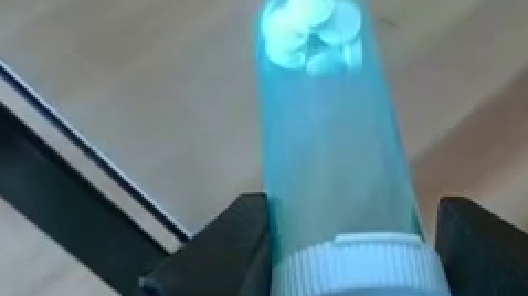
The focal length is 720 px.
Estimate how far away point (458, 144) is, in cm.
33.7
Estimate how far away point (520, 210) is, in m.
0.359
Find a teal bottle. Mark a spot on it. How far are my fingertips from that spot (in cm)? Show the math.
Where the fingertips would meet: pixel (366, 232), depth ~ 11.0 cm
Teal bottle: pixel (330, 166), depth ~ 10.5 cm
Ahead = object depth - fingertip depth = 10.5 - 11.0 = -0.5 cm
Right of the fingertips ~ -0.6 cm
Down from the fingertips ~ -1.0 cm
Distance = sqrt(ahead**2 + right**2 + down**2) = sqrt((-0.5)**2 + (-0.6)**2 + (-1.0)**2) = 1.3 cm
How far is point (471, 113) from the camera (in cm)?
33.2
